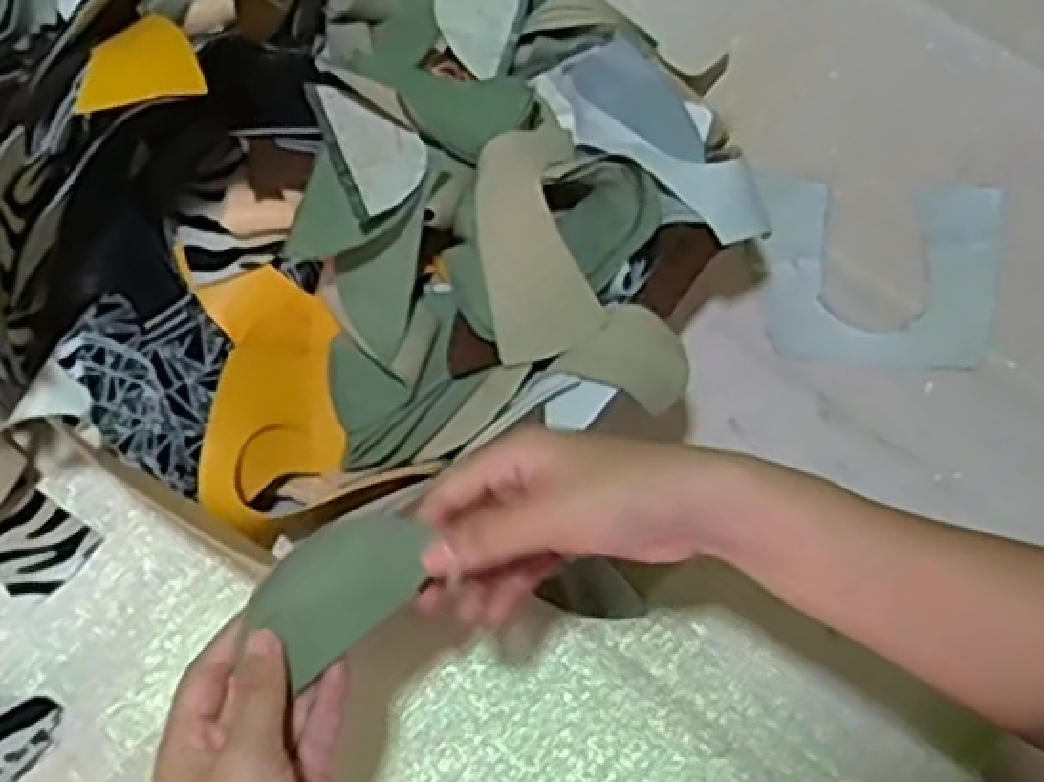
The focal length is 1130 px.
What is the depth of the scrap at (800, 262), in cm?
67.5
